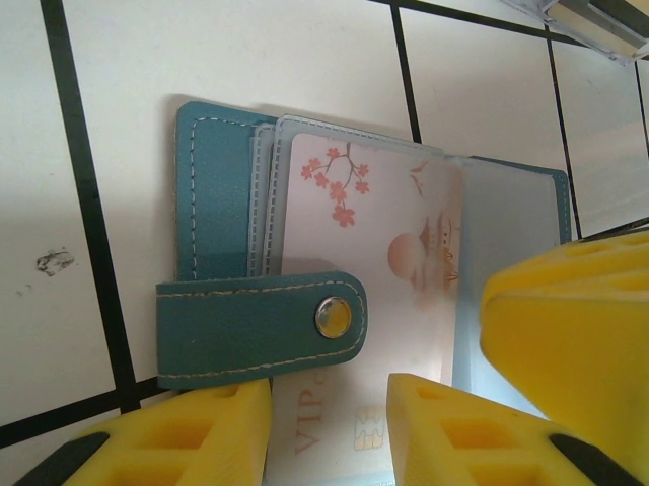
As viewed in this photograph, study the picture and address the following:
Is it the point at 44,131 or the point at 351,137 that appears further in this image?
the point at 351,137

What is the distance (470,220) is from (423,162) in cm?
2.6

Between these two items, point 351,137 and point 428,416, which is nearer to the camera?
point 428,416

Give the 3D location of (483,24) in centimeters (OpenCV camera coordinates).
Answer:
(6.5, -8.9, 16.0)

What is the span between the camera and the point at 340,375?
10.0 centimetres

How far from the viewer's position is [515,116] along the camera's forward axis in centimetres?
16.8

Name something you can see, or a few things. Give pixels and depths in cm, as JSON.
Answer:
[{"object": "card holder", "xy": [214, 162], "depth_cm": 9.0}, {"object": "strap", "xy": [254, 323], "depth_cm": 8.5}, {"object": "bench", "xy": [61, 122], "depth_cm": 8.1}, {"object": "shiny round snap", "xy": [334, 317], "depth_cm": 9.3}]

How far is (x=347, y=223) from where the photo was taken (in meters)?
0.104

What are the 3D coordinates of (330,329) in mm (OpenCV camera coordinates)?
(2, 19, 92)

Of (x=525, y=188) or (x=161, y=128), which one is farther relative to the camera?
(x=525, y=188)

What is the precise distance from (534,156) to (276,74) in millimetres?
124

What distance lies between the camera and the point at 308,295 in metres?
0.090

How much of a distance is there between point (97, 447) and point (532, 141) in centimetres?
18.6

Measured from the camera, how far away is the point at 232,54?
10.2 centimetres

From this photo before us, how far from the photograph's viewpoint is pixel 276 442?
9.1 cm

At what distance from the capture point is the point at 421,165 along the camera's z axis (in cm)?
11.7

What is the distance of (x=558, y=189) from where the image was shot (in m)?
0.153

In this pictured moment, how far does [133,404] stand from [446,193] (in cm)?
9.9
